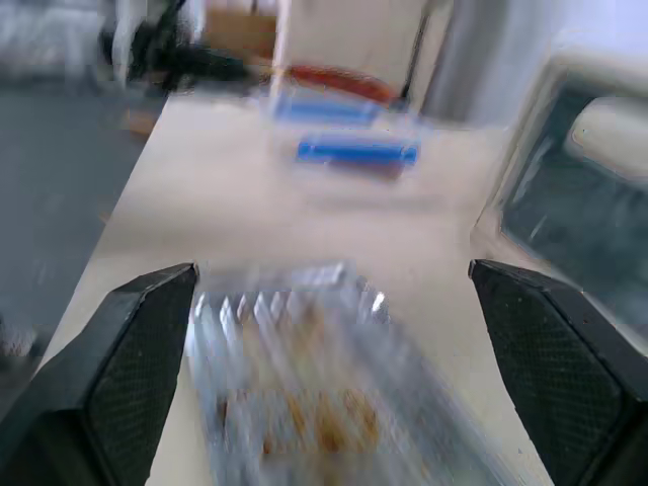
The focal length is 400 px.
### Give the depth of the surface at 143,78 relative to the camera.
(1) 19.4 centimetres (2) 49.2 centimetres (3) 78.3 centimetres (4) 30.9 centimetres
4

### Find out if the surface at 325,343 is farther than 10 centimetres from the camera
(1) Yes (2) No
1

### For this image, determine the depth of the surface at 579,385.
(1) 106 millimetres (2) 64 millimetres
2

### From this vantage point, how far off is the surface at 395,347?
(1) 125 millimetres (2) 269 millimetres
2

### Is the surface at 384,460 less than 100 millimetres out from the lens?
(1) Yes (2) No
2

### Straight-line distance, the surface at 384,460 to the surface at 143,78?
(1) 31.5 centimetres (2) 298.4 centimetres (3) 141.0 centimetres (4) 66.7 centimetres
1

